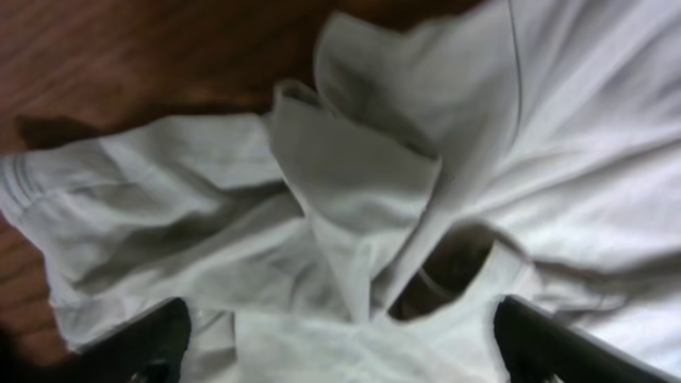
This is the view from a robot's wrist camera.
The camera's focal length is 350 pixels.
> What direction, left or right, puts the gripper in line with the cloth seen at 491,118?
right
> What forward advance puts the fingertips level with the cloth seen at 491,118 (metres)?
0.052
